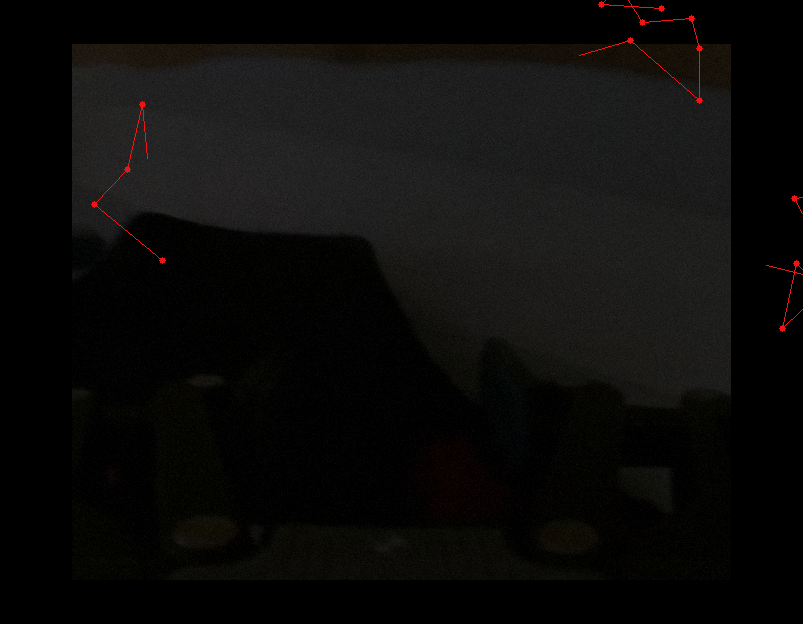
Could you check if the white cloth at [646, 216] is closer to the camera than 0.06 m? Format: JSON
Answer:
{"estimate": false}
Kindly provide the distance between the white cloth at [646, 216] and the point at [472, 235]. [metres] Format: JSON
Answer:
{"estimate_m": 0.048}
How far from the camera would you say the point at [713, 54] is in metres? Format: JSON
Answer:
{"estimate_m": 0.149}
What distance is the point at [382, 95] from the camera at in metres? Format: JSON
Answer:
{"estimate_m": 0.208}
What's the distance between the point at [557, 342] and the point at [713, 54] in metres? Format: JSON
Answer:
{"estimate_m": 0.098}
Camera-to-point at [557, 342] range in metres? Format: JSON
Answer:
{"estimate_m": 0.142}
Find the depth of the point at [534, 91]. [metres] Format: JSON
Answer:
{"estimate_m": 0.183}
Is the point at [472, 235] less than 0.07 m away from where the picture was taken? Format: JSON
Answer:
{"estimate": false}
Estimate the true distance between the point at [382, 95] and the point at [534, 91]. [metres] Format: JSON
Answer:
{"estimate_m": 0.057}
